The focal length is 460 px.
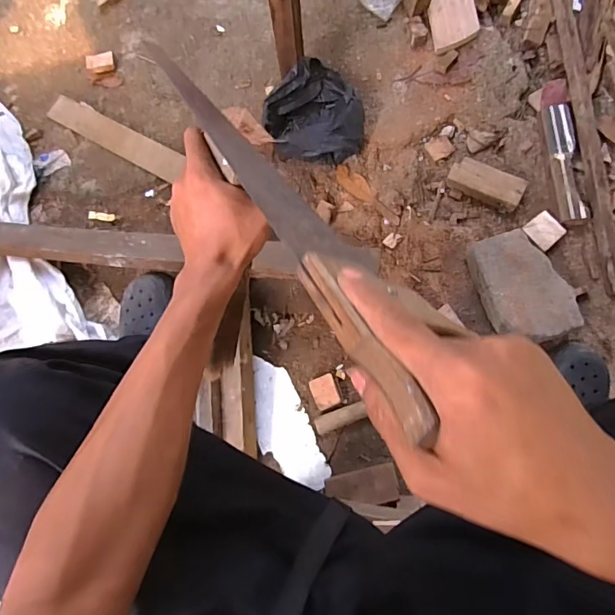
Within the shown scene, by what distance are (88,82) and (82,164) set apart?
0.201 m

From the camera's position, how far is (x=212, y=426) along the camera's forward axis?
780 millimetres

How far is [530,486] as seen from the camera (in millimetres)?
184

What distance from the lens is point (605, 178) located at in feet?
2.685

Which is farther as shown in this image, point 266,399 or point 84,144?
point 84,144

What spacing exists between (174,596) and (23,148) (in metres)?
0.945

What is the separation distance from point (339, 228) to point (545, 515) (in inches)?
29.79

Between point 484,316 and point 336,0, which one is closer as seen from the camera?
point 484,316

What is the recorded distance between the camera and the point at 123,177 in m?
0.958

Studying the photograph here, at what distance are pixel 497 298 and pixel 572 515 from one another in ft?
2.052

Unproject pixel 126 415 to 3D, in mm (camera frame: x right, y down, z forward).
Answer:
(-124, 74, 333)

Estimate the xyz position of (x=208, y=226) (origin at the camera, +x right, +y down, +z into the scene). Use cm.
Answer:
(-7.9, -6.8, 37.5)

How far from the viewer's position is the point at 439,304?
834 millimetres

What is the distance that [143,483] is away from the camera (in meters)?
0.319

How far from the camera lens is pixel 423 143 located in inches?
35.72

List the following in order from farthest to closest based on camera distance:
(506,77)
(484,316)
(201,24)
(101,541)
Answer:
(201,24)
(506,77)
(484,316)
(101,541)

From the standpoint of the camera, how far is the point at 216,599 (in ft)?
1.264

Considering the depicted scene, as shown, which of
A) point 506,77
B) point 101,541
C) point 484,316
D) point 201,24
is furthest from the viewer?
point 201,24

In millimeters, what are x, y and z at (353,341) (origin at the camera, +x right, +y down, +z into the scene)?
(24, 16, 228)

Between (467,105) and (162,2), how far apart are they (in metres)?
0.739

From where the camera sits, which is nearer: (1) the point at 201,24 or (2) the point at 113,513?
(2) the point at 113,513

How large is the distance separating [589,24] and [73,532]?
117.3cm

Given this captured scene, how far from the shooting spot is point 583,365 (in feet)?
2.391
